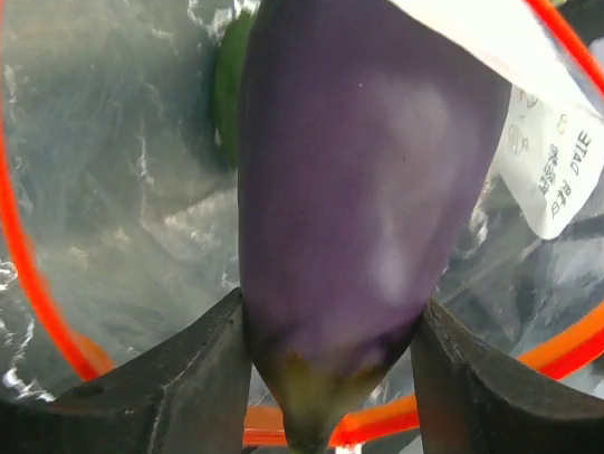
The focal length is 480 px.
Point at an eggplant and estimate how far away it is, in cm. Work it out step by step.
Pixel: (373, 106)
Edges: (263, 379), (402, 11)
Size in the image = √((402 − 263)² + (379 − 11)²) = 393 px
Actual size ≈ 9.4 cm
Depth = focal length × actual size / size in the image = 480 × 9.4 / 393 = 11.5 cm
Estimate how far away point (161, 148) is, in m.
0.29
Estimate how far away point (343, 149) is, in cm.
10.6
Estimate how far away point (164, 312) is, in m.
0.31
